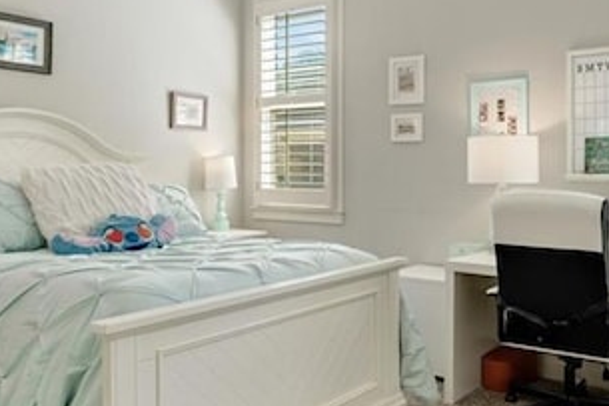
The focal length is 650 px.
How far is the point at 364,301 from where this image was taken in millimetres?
2776

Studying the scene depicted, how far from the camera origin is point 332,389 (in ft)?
8.57

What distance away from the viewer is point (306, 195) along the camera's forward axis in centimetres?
451

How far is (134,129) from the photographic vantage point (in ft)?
14.1

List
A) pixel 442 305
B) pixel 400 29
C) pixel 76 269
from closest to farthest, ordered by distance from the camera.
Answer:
pixel 76 269
pixel 442 305
pixel 400 29

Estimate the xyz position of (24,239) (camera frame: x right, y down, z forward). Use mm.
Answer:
(-1236, 155, 3089)

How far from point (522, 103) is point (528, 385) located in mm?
1502

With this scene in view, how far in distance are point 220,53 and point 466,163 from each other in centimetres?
205

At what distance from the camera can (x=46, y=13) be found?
384cm

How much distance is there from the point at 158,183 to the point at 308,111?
110 cm

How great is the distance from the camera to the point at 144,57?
14.2ft

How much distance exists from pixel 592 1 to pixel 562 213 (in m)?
1.37

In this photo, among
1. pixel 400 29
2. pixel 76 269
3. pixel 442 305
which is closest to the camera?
pixel 76 269

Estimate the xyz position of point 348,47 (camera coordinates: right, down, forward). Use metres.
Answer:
(0.30, -1.03, 4.24)

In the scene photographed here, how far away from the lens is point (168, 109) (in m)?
4.46

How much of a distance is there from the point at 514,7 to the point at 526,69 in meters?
0.36

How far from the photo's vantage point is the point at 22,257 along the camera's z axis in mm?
2719

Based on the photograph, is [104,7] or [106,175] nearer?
[106,175]

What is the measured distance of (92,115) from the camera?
409 cm

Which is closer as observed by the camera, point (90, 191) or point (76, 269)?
point (76, 269)

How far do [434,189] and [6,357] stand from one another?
243cm

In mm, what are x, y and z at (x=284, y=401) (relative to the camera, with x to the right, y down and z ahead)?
(-62, 709, 2397)

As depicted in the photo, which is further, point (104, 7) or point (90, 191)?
point (104, 7)
